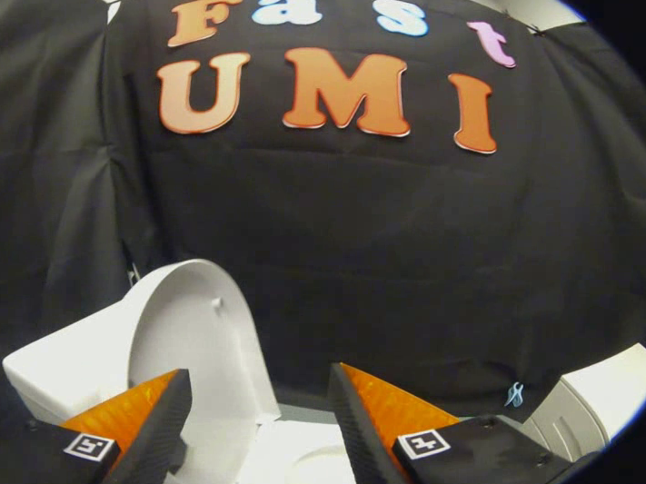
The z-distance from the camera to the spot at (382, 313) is 109.4 cm.
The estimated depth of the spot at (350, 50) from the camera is 83.1 cm.
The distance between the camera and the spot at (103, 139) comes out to 82.7 cm.
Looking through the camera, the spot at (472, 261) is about 102.4 cm away.
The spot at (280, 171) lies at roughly 95.6 cm from the camera.
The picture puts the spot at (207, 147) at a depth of 93.3 cm.
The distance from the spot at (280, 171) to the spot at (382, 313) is 71.4 cm.
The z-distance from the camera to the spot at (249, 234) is 102.5 cm.
